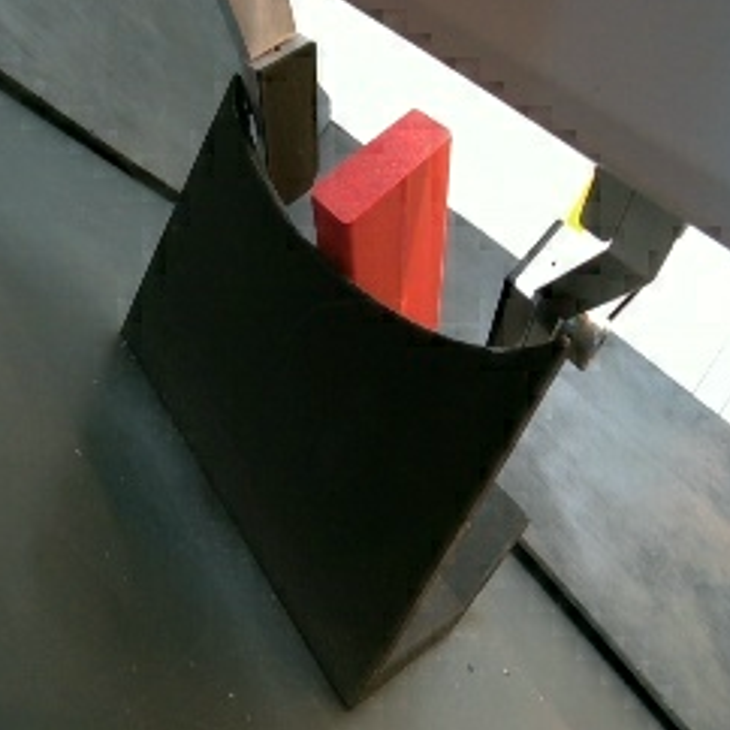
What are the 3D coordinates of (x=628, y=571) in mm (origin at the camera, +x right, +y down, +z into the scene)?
(165, 97, 296)

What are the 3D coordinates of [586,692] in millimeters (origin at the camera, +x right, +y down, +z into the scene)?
(100, 111, 213)

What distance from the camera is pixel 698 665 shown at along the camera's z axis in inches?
10.60

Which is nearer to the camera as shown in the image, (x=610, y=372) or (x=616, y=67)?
(x=616, y=67)

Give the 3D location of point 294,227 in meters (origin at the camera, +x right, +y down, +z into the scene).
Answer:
(-0.019, -0.028, 0.128)

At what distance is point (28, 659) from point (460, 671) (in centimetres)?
12.1

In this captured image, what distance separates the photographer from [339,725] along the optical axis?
0.097 meters

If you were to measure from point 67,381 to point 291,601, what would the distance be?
7.1 cm

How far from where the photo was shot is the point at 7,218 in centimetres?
16.2

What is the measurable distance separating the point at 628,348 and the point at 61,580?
1.417 feet

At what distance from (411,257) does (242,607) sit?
0.280 feet

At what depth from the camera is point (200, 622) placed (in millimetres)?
91

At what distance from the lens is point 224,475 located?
0.129m

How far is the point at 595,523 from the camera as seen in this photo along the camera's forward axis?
31.2 centimetres

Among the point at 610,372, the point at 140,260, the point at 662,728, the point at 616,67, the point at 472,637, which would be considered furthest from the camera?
the point at 610,372

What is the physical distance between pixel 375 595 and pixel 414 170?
0.080 m

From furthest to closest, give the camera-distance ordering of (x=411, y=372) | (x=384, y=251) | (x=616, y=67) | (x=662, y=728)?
(x=662, y=728)
(x=384, y=251)
(x=411, y=372)
(x=616, y=67)

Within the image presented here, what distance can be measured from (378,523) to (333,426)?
2.1 centimetres

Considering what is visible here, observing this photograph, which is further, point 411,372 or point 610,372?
point 610,372

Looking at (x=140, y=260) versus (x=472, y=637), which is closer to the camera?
(x=472, y=637)

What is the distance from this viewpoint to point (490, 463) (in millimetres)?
97

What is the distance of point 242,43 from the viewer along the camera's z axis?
0.134 m

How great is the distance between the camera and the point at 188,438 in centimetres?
13.7
